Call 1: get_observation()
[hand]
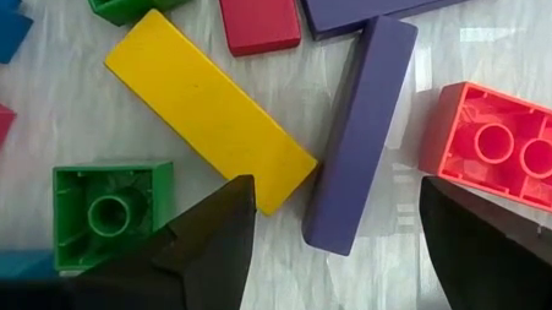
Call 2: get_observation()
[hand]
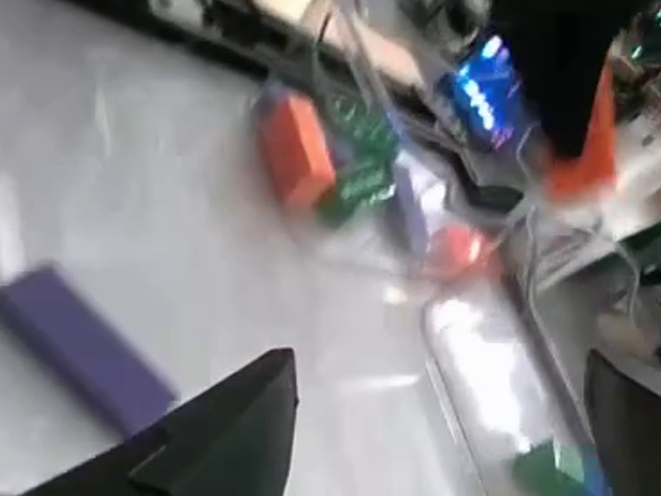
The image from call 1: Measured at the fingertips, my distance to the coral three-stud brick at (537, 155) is 7.4 centimeters.
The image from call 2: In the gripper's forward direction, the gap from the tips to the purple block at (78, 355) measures 10.0 centimeters.
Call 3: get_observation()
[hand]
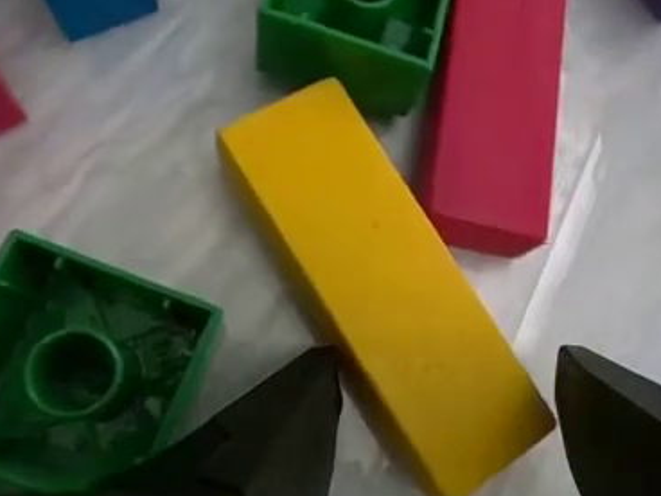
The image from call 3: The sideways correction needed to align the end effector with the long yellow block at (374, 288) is 1.2 centimeters left.
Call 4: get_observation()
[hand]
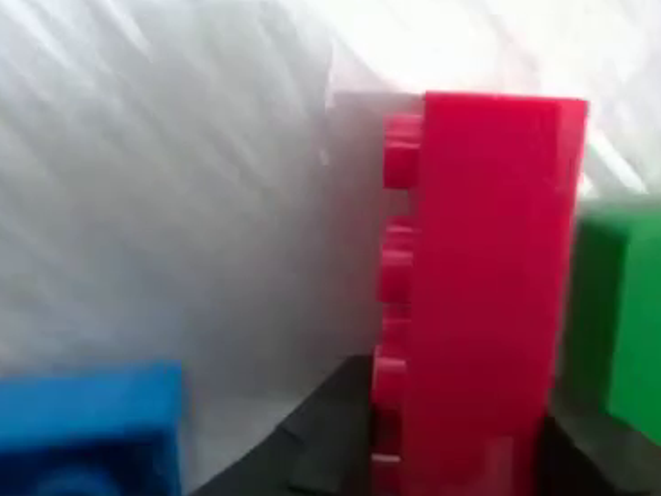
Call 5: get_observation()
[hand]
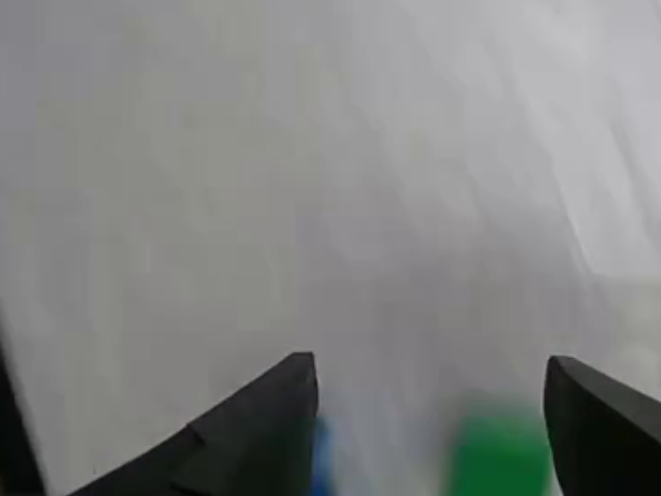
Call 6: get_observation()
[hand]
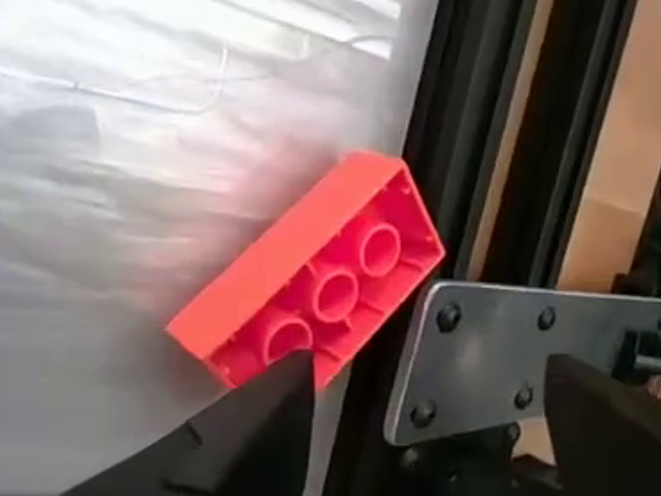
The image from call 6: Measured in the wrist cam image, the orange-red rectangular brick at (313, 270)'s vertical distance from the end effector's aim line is 0.9 centimeters up.
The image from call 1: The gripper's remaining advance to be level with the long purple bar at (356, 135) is 2.3 centimeters.
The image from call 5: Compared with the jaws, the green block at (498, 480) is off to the right.
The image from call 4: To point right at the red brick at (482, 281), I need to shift 0.3 centimeters right and 2.9 centimeters up.
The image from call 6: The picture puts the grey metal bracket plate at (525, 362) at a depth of 21.3 centimeters.
